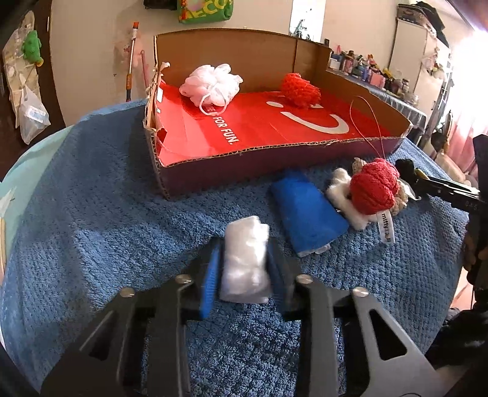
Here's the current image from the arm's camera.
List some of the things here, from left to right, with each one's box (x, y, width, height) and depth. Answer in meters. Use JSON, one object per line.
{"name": "cardboard box", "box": [144, 29, 267, 169], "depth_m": 0.118}
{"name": "blue cloth pouch", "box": [271, 170, 78, 87], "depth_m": 0.129}
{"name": "red yarn bundle", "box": [281, 73, 40, 35], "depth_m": 0.295}
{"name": "red yarn bundle", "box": [350, 158, 50, 57], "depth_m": 0.127}
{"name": "red crochet flower keychain", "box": [350, 97, 50, 147], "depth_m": 0.127}

